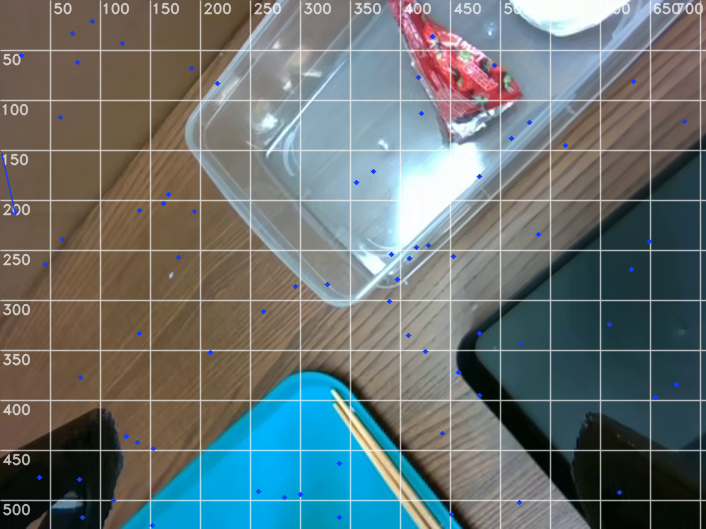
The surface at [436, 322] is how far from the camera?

40.5 cm

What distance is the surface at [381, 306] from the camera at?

41.9 cm

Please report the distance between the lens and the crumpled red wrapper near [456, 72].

37.6 cm

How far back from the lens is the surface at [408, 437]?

41.3 cm

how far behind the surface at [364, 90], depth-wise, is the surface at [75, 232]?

10.1 cm

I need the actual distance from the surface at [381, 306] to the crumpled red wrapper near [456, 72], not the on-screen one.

20.1 cm

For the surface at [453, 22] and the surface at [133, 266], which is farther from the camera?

The surface at [133, 266]

